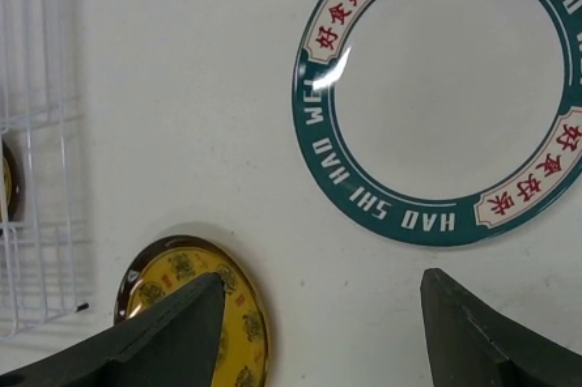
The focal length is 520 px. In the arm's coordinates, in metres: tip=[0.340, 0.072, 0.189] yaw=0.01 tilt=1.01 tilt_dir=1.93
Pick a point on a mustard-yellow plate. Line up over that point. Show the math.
Mustard-yellow plate: at (170, 262)
Spot straight below the gripper: (469, 258)
Offset right in the image ≈ -0.224 m
Offset up in the image ≈ -0.005 m
Image right, in the arm's axes = (cos(yaw), sin(yaw)) = (cos(0.01), sin(0.01)) = (1.000, 0.010)
Image up, in the arm's axes = (-sin(yaw), cos(yaw)) = (-0.010, 1.000)
Move = offset right × image right + offset up × image up = -0.224 × (1.000, 0.010) + (-0.005) × (-0.010, 1.000) = (-0.224, -0.007) m
Goal = tip + move = (0.340, 0.072) + (-0.224, -0.007) = (0.116, 0.065) m
Length of the move = √((-0.224)² + (-0.007)²) = 0.224 m
Lined up before the move (within 0.02 m)? 0.224 ≥ 0.02, so no
